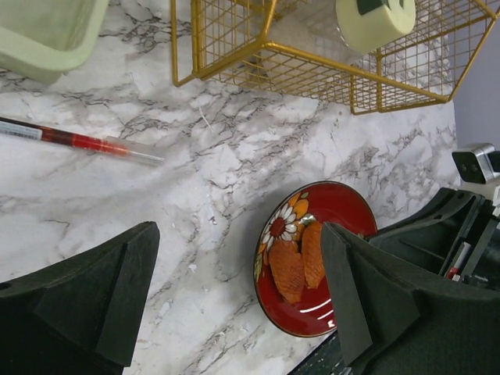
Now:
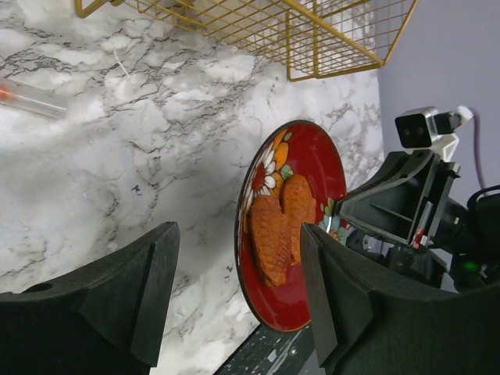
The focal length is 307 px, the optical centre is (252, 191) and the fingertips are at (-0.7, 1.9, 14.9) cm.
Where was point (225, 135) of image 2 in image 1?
[290, 170]
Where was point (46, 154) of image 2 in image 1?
[148, 193]
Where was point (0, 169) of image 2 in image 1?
[118, 206]
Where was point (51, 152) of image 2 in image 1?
[152, 192]
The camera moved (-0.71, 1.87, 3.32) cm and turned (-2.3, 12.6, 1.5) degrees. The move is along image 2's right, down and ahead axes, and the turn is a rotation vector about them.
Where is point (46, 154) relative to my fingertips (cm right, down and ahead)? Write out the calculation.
In image 1: (148, 193)
Lens distortion: small
Corrected for the turn = (148, 193) rotated by (2.3, -12.6, -1.5) degrees = (65, 184)
Disparity in y = 184 − 154 = 30 px
Pixels from centre = 184 − 191 = -7 px
Depth = (focal length × move down − pixels from centre × move ahead) ÷ disparity = (307 × 1.87 − (-7) × 3.32) ÷ 30 = (574.09 − (-23.24)) ÷ 30 = 597.33 ÷ 30 = 19.9 cm
Right of the camera = (x − centre x) × depth ÷ focal length = (46 − 252) × 19.9 ÷ 307 = -13.4 cm
Down from the camera = (y − centre y) × depth ÷ focal length = (154 − 191) × 19.9 ÷ 307 = -2.4 cm
From the fingertips = (right, down, depth) − fingertips = (-13.4, -2.4, 19.9) − (-0.7, 1.9, 14.9) = (-12.7, -4.3, 5.0) cm
Is that point where the fingertips would close? no
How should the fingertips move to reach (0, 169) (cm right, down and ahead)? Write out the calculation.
In image 1: (118, 206)
Lens distortion: small
Corrected for the turn = (118, 206) rotated by (2.3, -12.6, -1.5) degrees = (28, 200)
Disparity in y = 200 − 169 = 31 px
Pixels from centre = 200 − 191 = 9 px
Depth = (focal length × move down − pixels from centre × move ahead) ÷ disparity = (307 × 1.87 − 9 × 3.32) ÷ 31 = (574.09 − 29.88) ÷ 31 = 544.21 ÷ 31 = 17.6 cm
Right of the camera ≈ -14.7 cm
Down from the camera ≈ -1.2 cm
From the fingertips = (right, down, depth) − fingertips = (-14.7, -1.2, 17.6) − (-0.7, 1.9, 14.9) = (-14.0, -3.1, 2.7) cm
Is that point where the fingertips would close? no
